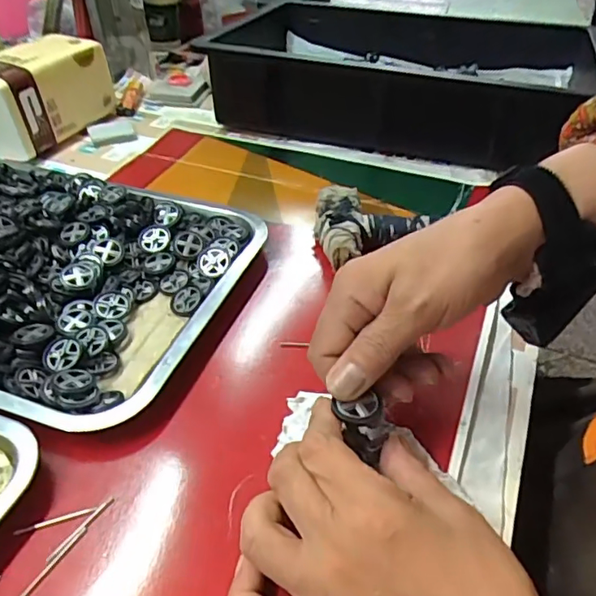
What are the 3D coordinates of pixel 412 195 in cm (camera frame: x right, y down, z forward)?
(12.1, -10.8, 58.3)

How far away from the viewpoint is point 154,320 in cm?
41.5

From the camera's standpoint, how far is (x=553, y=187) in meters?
0.299

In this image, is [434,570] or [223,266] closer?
[434,570]

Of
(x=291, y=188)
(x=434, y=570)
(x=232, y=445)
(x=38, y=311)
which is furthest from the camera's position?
(x=291, y=188)

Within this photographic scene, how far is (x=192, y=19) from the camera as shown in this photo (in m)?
0.854

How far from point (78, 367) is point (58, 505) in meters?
0.095

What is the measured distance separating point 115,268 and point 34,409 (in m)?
0.156

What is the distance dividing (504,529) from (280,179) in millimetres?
400

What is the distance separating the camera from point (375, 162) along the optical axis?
0.608 meters

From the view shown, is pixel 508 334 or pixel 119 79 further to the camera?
pixel 119 79

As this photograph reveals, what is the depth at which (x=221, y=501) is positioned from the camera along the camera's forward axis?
11.81 inches

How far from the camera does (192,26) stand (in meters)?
0.863

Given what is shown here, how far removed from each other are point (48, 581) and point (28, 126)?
0.488 m

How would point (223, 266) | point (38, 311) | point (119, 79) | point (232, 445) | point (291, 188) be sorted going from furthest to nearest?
point (119, 79)
point (291, 188)
point (223, 266)
point (38, 311)
point (232, 445)

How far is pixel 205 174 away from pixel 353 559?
46.2cm

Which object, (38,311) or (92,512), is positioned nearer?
(92,512)

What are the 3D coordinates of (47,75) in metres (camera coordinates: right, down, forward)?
(-0.271, -0.240, 0.597)

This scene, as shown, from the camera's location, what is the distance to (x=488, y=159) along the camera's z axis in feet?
1.904

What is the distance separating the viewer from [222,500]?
30.0cm

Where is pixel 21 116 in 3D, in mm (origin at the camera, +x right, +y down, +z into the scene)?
(-291, -190, 578)

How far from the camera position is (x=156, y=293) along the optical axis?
0.438 meters

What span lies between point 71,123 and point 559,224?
55.5cm
